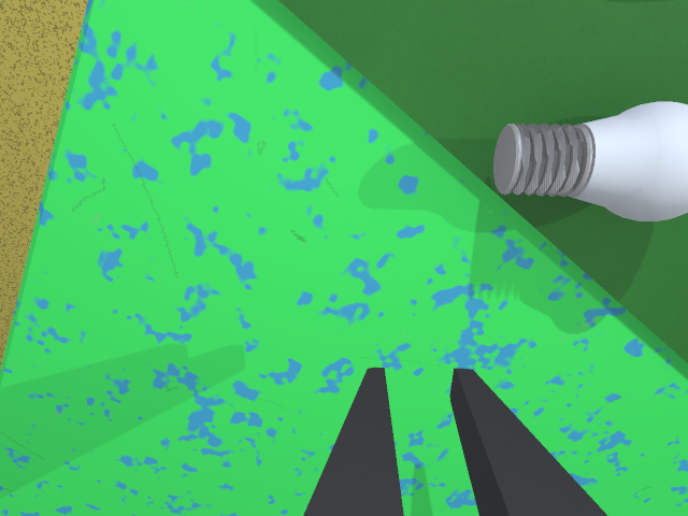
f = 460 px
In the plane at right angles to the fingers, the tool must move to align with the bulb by 3.3 cm to the right and 3.9 cm up.
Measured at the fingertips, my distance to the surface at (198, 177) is 6.6 cm.
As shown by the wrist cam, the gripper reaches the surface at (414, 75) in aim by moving up.
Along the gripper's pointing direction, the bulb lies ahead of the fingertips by 1.4 cm.
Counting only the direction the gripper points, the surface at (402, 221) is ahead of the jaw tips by 3.6 cm.
